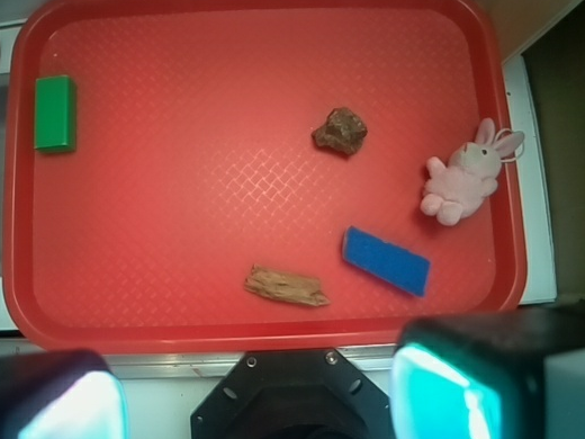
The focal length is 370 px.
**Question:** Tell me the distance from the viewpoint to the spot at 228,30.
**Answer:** 321 millimetres.

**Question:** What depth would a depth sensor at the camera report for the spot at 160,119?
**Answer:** 304 millimetres.

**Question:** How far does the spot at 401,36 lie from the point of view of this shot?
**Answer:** 335 millimetres.

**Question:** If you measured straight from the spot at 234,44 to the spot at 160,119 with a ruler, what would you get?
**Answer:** 91 millimetres.

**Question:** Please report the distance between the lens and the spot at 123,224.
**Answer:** 289 millimetres.

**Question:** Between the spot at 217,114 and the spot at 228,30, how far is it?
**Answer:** 77 millimetres.

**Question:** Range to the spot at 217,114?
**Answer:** 309 millimetres.

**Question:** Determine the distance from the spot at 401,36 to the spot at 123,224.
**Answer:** 288 millimetres.

